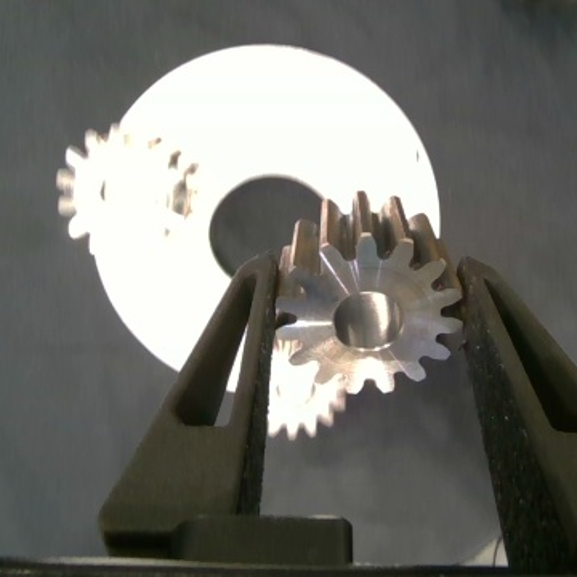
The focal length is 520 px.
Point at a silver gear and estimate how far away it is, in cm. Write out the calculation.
Position in the image: (366, 266)
Edges: (281, 293), (460, 293)
Span in pixels = 460 − 281 = 179 px
Real span ≈ 3.8 cm
Distance from the camera = focal length × real span ÷ span in pixels = 520 × 3.8 ÷ 179 = 11.0 cm
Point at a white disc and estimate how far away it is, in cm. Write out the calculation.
Position in the image: (270, 111)
Edges: (96, 261), (395, 104)
Span in pixels = √((395 − 96)² + (261 − 104)²) = 338 px
Real span ≈ 13.1 cm
Distance from the camera = focal length × real span ÷ span in pixels = 520 × 13.1 ÷ 338 = 20.2 cm
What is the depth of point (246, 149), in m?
0.20
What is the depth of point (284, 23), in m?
0.19
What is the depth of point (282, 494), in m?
0.26
